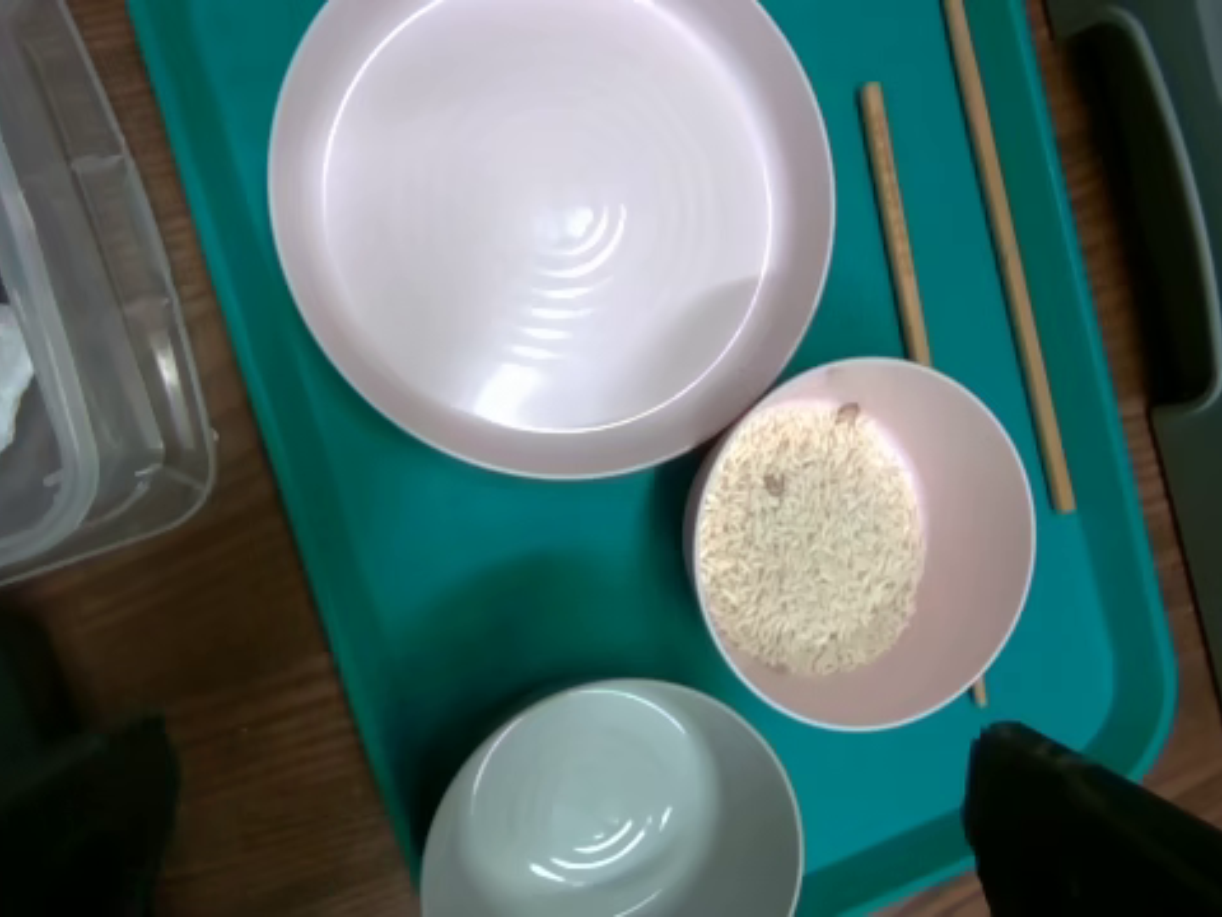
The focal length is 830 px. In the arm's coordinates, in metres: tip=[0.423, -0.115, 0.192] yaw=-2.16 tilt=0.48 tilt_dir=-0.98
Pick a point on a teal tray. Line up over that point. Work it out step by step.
Teal tray: pixel (502, 589)
Spot straight below the gripper: (462, 550)
Offset right in the picture ≈ 0.014 m
Offset up in the picture ≈ -0.014 m
Picture right, in the arm's axes = (cos(yaw), sin(yaw)) = (cos(-2.16), sin(-2.16)) = (-0.556, -0.831)
Picture up, in the arm's axes = (-sin(yaw), cos(yaw)) = (0.831, -0.556)
Move = offset right * picture right + offset up * picture up = 0.014 * (-0.556, -0.831) + (-0.014) * (0.831, -0.556) = (-0.019, -0.004) m
New position = tip + move = (0.423, -0.115) + (-0.019, -0.004) = (0.404, -0.119) m
Length of the move = sqrt((-0.019)^2 + (-0.004)^2) = 0.019 m
Lined up to begin with (within 0.02 m)? 0.019 < 0.02, so yes
